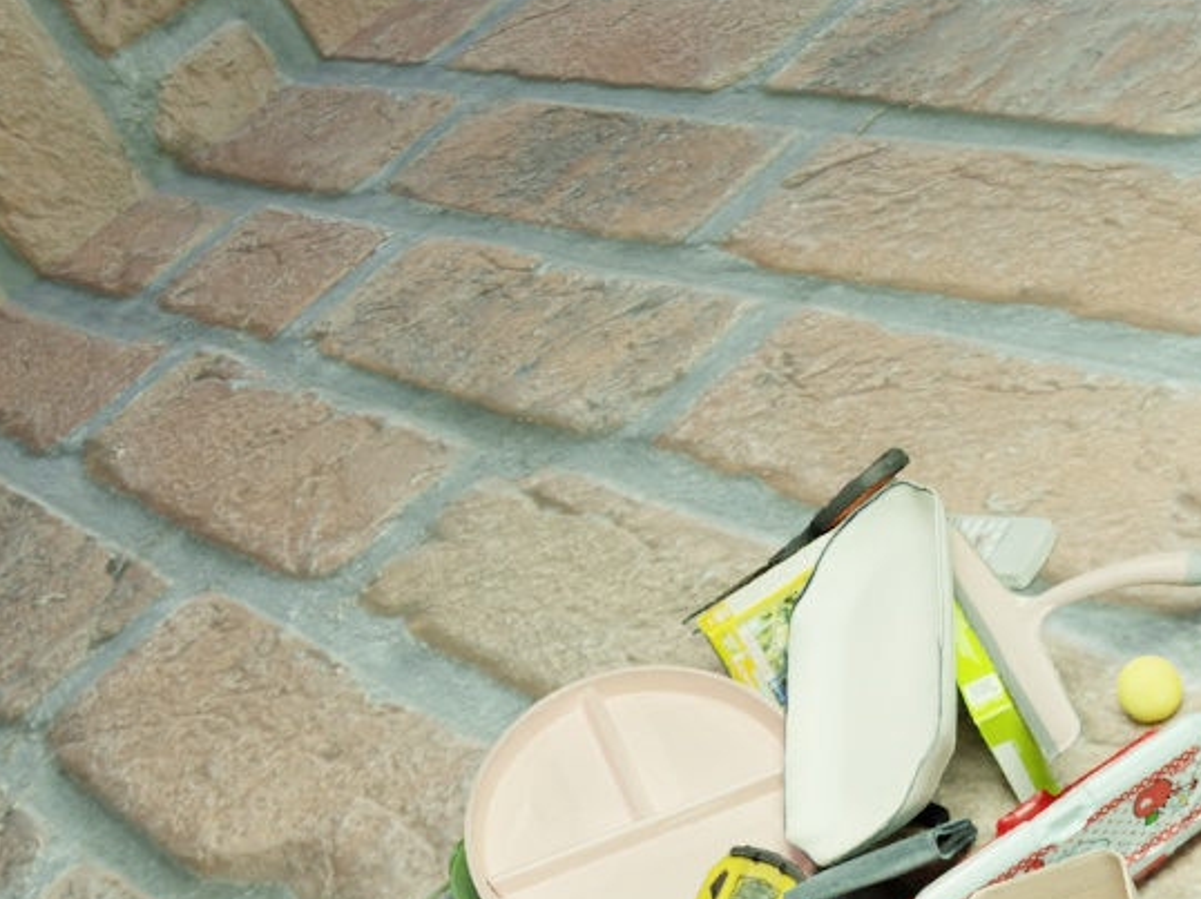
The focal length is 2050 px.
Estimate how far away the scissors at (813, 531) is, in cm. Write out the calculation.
Edges: (694, 619), (899, 447)
True size parallel to the image plane ≈ 19.0 cm
Size in the image = √((899 - 694)² + (619 - 447)²) = 268 px
Depth = focal length × true size / size in the image = 2050 × 19.0 / 268 = 145.3 cm
